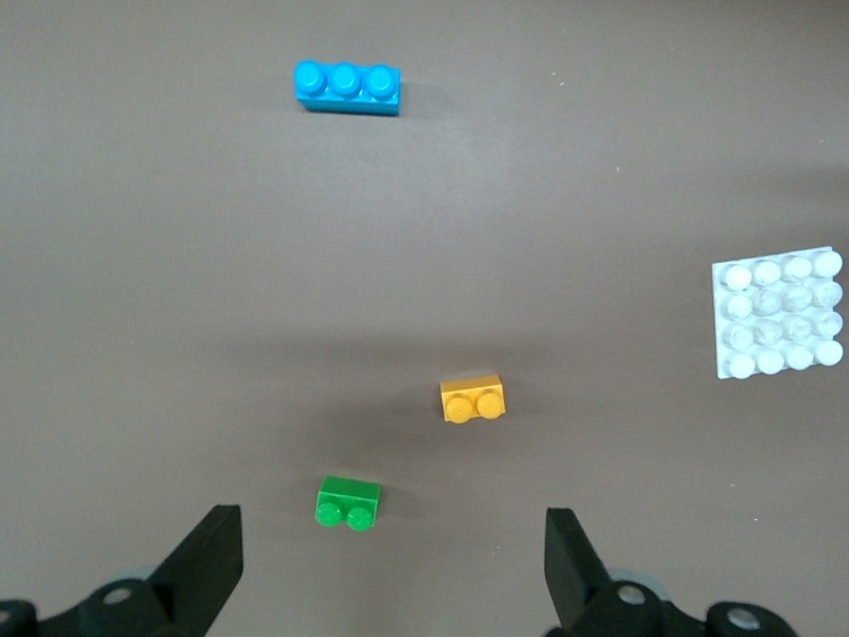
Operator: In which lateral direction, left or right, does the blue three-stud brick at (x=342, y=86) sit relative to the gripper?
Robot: left
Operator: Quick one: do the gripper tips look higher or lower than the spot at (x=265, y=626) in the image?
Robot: higher
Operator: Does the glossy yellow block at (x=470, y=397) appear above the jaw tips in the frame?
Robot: yes
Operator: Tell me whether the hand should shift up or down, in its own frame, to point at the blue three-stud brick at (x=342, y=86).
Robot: up
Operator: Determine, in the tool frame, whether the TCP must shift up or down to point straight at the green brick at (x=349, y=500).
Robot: down
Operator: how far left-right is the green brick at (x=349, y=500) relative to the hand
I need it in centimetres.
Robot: 7.3cm to the left
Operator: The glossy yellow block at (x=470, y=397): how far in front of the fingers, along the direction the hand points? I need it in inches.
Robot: 13.6in
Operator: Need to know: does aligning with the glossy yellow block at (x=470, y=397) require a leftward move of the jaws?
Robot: no
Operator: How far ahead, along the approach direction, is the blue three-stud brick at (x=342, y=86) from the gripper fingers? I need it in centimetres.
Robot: 31.4cm
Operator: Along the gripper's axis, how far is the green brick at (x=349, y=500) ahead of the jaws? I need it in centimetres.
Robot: 35.8cm
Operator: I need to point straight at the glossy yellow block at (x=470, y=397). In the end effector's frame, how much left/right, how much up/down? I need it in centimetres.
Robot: 5.1cm to the right / 4.1cm down
